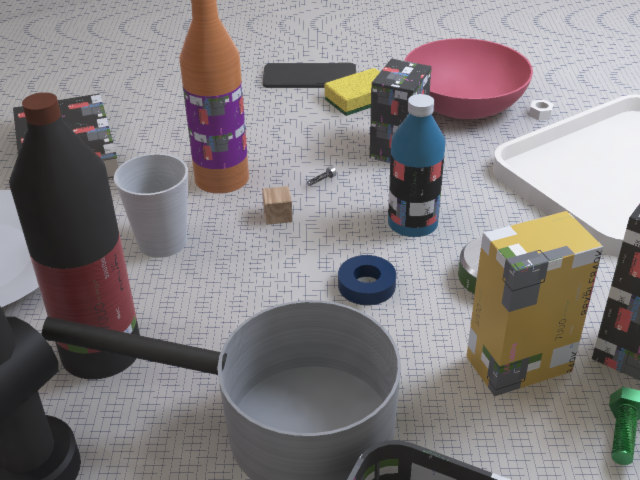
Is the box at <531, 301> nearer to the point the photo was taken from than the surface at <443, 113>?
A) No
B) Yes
B
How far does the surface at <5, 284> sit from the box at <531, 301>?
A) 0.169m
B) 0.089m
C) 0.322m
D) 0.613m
D
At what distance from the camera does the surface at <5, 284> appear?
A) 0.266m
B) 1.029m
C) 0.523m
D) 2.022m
B
